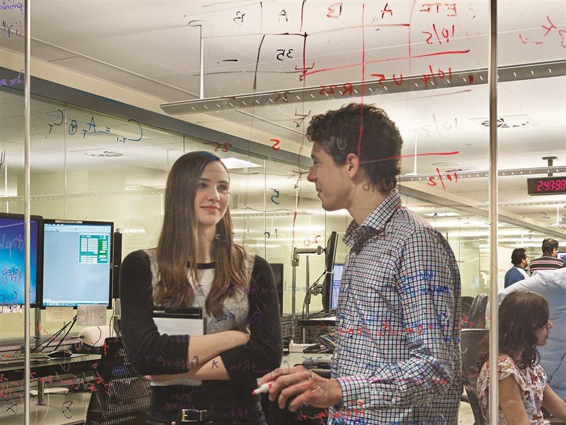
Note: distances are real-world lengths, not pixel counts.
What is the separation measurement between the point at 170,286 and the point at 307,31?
72cm

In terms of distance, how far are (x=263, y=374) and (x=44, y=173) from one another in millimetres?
3252

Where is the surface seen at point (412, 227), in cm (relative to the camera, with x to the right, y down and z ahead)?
(26, 3, 132)

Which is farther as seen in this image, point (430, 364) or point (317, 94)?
point (317, 94)

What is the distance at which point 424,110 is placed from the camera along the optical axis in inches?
57.1

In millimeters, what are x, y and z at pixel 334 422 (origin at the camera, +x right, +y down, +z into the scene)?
(111, 455, 1407)

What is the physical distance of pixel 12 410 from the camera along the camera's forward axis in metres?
2.56

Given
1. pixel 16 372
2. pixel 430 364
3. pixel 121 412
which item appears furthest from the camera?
pixel 16 372

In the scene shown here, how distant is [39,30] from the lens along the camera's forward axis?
3.58 m

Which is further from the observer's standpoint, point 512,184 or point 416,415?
point 512,184

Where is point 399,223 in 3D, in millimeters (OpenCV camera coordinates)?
(238, 23, 1328)

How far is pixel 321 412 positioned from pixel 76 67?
2872mm

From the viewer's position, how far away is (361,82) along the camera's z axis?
1.50 meters

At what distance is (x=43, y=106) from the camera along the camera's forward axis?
12.1 ft

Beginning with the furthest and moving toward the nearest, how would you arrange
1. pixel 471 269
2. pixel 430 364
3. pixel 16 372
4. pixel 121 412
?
pixel 16 372 → pixel 121 412 → pixel 471 269 → pixel 430 364

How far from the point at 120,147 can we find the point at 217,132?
0.58 m

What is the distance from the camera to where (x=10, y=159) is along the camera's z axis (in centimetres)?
336

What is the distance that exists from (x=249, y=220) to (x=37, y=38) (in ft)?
8.62

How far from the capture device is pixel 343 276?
4.52 ft

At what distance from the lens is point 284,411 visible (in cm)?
159

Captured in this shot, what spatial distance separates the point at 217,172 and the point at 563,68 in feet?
3.08

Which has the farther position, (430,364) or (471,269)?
(471,269)

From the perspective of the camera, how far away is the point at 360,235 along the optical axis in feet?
4.45
